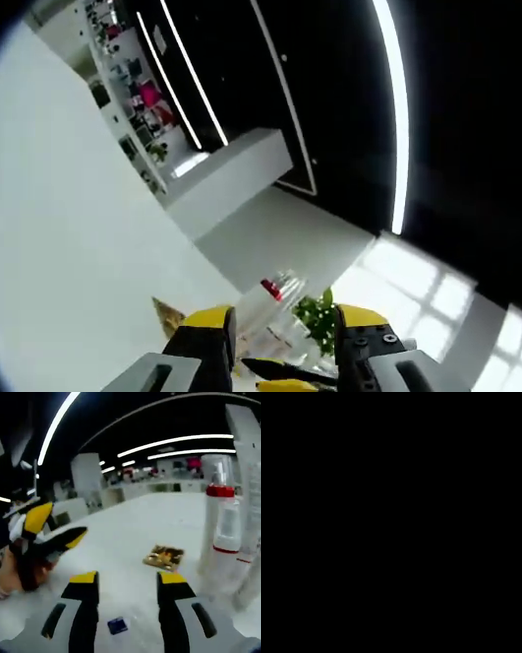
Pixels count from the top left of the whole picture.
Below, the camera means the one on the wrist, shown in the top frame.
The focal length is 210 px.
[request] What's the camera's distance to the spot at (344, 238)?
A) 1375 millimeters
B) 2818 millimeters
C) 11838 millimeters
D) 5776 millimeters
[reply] B)
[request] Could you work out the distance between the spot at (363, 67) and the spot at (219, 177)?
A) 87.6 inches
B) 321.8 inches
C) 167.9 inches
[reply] A)
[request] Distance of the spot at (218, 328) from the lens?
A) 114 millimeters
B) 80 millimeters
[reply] B)
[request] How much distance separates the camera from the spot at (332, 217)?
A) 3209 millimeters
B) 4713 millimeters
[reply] A)
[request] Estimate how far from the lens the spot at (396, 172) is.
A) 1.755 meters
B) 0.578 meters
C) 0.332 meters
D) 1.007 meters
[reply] A)
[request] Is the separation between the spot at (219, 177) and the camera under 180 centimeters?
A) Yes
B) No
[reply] B)
